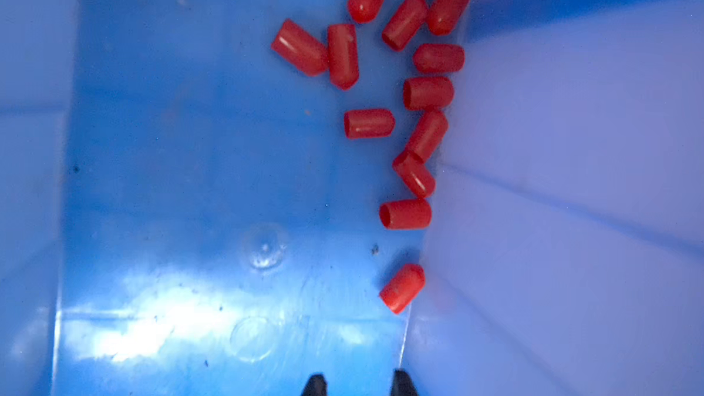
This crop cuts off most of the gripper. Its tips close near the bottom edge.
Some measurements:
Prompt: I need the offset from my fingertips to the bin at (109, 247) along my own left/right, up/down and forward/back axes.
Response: Left 9.0cm, up 0.3cm and forward 5.0cm

